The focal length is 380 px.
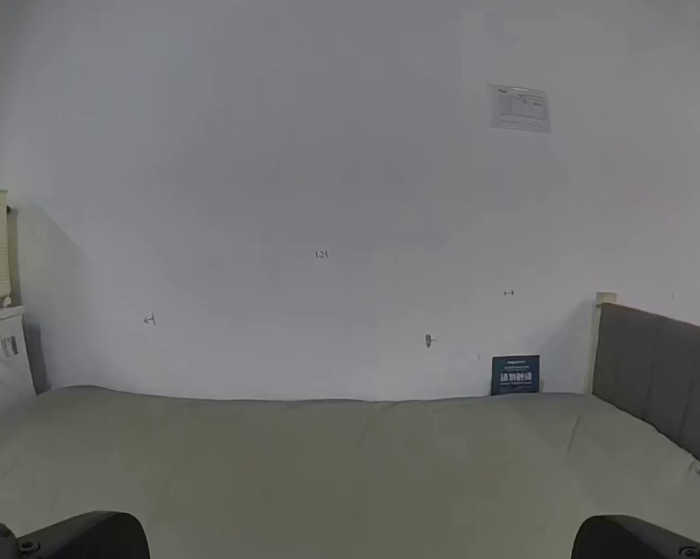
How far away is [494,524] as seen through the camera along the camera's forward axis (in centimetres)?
50.4

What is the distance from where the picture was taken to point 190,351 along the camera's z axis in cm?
122.2

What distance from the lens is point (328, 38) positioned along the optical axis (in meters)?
1.142

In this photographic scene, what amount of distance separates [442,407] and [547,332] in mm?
464

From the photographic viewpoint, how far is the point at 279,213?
3.893 ft

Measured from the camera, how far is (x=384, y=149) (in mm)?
1163

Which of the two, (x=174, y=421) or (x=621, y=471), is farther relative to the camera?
(x=174, y=421)

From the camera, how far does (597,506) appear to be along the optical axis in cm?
48.9

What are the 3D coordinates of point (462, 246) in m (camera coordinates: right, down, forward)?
(0.356, -0.109, 1.168)

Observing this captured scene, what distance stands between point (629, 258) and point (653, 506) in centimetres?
96.7

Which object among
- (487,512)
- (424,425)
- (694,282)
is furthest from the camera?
(694,282)

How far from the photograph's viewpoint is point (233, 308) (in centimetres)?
120.8

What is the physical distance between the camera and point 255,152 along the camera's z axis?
1.178 meters

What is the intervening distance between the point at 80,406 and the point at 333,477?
91.7cm

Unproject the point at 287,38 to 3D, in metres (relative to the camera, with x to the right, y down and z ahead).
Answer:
(-0.217, -0.837, 1.146)

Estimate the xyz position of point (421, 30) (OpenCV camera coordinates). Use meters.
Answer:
(0.232, -0.868, 1.128)

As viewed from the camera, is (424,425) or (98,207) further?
(98,207)

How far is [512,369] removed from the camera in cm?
117.1

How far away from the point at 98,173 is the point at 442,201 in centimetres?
124.5

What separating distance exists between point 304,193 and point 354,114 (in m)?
0.304

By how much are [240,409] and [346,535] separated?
0.646 meters

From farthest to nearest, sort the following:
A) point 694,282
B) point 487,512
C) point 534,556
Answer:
point 694,282 > point 487,512 > point 534,556

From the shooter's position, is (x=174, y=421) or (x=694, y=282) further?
(x=694, y=282)
